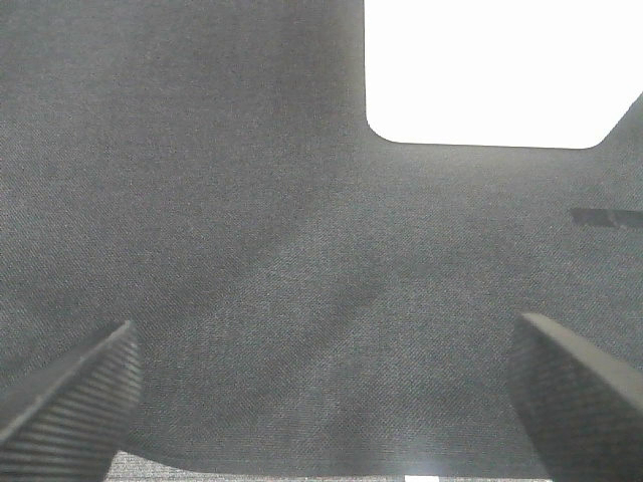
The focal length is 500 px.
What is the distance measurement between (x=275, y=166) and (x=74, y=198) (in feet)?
0.54

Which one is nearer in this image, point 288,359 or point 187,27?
point 288,359

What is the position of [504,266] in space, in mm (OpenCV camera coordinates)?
(138, 32, 382)

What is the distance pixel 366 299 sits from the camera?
364mm

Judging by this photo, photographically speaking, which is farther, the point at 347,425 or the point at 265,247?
the point at 265,247

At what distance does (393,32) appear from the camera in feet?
1.13

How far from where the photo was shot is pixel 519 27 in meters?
0.33

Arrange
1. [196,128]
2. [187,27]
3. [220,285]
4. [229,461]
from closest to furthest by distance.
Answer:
[229,461]
[220,285]
[196,128]
[187,27]

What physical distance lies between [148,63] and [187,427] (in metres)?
0.35

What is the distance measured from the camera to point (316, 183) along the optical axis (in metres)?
0.42

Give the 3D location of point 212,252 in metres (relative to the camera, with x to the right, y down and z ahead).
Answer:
(-0.083, 0.022, 0.383)

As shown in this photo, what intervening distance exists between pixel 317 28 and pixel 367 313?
335 mm

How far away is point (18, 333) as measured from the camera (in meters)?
0.34

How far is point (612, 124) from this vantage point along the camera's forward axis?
413 millimetres

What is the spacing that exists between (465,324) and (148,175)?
280 mm

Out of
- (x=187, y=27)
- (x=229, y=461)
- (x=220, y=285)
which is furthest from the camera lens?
(x=187, y=27)

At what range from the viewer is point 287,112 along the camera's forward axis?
47.0 cm

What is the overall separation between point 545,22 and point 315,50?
0.828ft

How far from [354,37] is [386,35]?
20.0 cm

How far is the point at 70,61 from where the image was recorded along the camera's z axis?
0.50m

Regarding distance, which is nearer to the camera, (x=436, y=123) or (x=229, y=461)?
(x=229, y=461)

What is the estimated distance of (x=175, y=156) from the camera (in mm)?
437

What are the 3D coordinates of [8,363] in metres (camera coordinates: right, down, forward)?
(-0.205, 0.091, 0.333)
